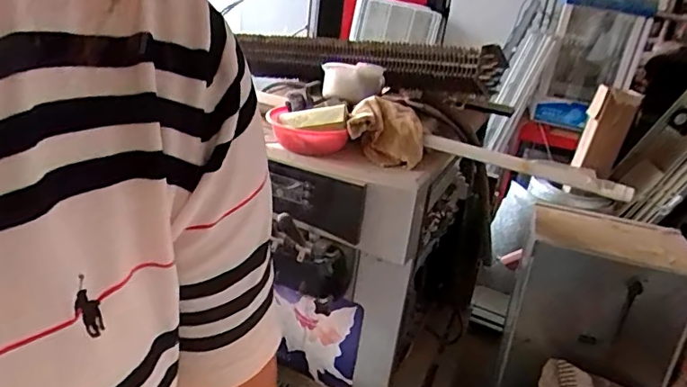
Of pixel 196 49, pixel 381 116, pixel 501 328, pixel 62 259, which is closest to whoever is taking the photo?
pixel 62 259

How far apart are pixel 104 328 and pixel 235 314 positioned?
0.088 metres

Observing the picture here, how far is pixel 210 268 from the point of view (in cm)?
28.0

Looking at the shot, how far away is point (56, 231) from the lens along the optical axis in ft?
0.653

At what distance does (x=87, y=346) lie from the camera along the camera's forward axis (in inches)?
8.48

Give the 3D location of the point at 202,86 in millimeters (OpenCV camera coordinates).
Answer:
(-61, -46, 230)

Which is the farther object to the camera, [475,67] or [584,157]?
[584,157]

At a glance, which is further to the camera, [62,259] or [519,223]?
[519,223]

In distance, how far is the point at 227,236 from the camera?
0.277m

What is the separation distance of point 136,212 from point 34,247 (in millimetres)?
41

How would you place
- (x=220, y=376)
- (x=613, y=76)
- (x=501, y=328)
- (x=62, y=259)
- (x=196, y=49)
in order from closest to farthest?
(x=62, y=259)
(x=196, y=49)
(x=220, y=376)
(x=501, y=328)
(x=613, y=76)

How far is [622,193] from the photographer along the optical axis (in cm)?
91.5

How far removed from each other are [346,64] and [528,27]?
154.3cm

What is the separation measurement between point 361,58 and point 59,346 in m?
1.050

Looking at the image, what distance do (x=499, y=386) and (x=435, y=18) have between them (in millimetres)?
1910

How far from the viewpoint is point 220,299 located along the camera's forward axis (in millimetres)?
287

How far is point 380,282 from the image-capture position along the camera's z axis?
114.5 centimetres

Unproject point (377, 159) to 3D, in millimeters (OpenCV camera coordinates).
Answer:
(66, -66, 1039)

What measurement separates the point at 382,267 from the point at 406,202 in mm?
207

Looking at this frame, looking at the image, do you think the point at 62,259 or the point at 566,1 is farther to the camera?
the point at 566,1

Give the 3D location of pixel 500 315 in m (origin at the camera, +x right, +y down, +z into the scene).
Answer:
(0.580, 0.450, 1.973)

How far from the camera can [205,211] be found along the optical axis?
251 millimetres

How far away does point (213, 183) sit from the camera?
0.804ft
